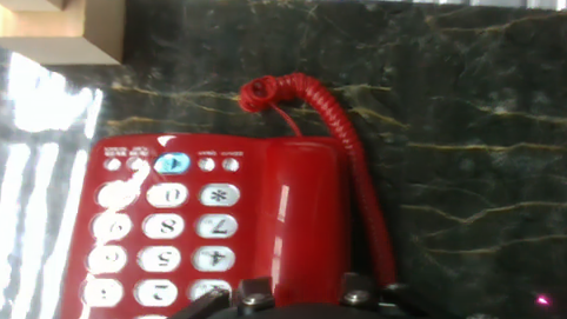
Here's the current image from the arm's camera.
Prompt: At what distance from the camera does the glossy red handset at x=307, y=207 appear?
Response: 30.4 centimetres

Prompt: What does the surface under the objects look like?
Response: It is a dark, shiny surface with a marble pattern and pale veins.

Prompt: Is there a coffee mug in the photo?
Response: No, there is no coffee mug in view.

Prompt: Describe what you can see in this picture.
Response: A red push-button telephone with white keys sits on a dark, marbled surface, with its coiled red cord running beside the handset. Part of a light wooden object shows in the top left corner, and bright light reflects off the surface on the left. The dark tips of a gripper are visible at the bottom edge.

